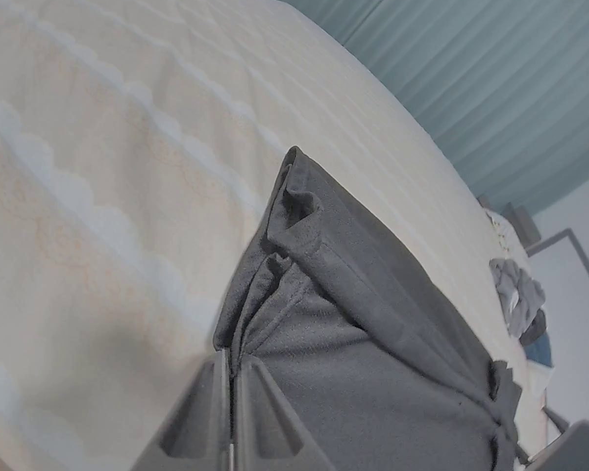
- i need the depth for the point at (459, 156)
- About 1.500 m
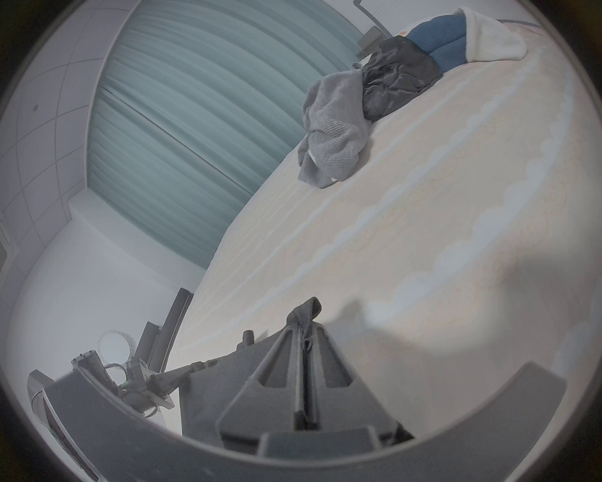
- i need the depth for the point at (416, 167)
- About 0.117 m
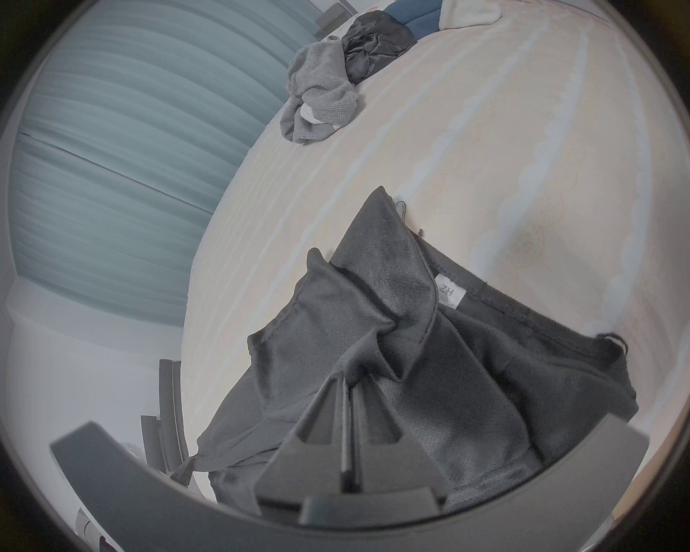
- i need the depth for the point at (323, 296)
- About 0.146 m
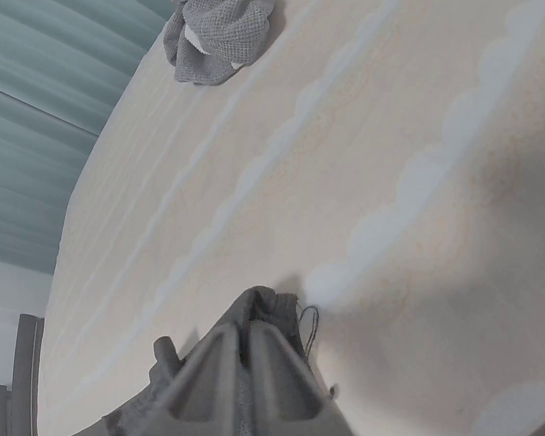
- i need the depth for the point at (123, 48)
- About 0.986 m
